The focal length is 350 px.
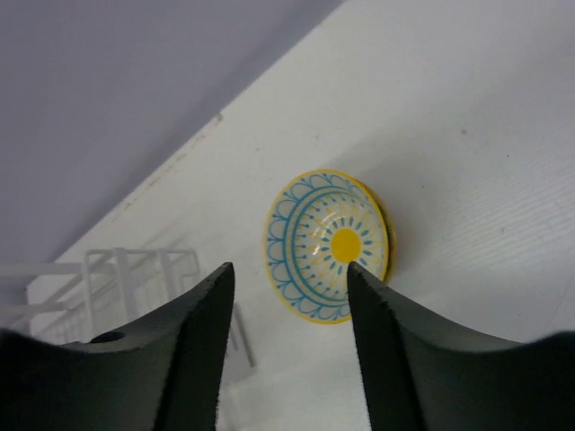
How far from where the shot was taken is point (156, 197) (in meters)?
0.531

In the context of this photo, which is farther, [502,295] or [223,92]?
[223,92]

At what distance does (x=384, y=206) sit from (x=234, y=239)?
19.3 centimetres

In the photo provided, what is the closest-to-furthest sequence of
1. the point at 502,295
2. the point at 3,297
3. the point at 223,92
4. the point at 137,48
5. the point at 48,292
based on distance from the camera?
the point at 502,295 < the point at 137,48 < the point at 223,92 < the point at 48,292 < the point at 3,297

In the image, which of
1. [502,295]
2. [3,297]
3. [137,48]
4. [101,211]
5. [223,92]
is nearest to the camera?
[502,295]

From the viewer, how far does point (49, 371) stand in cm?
4.3

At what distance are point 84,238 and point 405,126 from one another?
23.92 inches

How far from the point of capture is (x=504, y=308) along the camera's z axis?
0.265 m

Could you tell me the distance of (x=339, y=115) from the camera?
36.4 centimetres

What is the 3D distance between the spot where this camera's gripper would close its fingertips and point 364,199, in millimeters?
156

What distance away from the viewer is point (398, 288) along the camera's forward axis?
312 millimetres

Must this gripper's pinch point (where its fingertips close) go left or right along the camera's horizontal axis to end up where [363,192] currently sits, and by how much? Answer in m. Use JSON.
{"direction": "right", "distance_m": 0.054}

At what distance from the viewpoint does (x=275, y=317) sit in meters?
0.385

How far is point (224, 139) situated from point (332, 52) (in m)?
0.173

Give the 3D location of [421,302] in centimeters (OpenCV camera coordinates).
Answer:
(10.8, 6.9, 30.0)

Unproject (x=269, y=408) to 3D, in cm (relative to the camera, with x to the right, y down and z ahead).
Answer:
(-2.8, 20.1, 37.8)

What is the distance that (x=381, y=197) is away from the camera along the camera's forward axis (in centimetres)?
33.0

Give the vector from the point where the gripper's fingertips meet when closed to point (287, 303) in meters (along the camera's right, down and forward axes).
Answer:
(-0.005, 0.053, 0.153)

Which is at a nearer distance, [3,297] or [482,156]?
[482,156]

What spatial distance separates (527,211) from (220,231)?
32.5 centimetres

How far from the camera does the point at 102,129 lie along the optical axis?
1.493 ft

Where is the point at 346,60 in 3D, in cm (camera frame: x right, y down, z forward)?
(5.4, -16.7, 36.6)

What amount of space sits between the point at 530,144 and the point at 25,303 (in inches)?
39.28

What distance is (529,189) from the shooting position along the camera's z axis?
264mm

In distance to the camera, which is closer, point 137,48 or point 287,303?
point 287,303

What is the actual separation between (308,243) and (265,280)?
87mm

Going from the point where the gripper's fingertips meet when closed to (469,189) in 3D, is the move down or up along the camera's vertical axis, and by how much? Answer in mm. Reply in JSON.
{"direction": "up", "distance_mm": 43}
